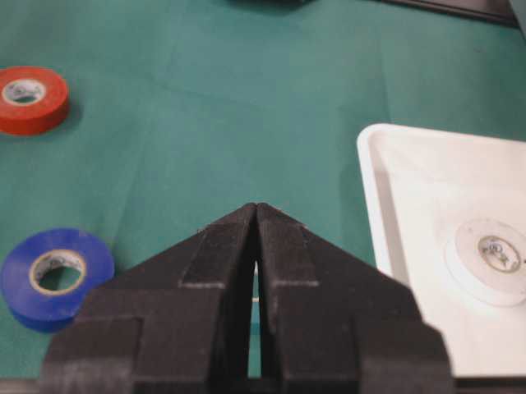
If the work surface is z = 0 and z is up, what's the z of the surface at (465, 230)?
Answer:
Its height is 19 mm.
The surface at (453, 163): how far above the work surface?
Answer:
It's 20 mm up.
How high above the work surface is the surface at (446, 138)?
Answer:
It's 43 mm up.
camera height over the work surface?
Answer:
It's 340 mm up.
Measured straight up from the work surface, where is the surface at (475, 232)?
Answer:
Its height is 20 mm.
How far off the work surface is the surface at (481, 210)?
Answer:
Its height is 0 mm.
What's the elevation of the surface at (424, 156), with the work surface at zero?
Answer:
Its height is 22 mm.
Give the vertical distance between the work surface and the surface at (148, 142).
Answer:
It's 0 mm up.
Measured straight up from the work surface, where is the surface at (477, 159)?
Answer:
Its height is 27 mm.
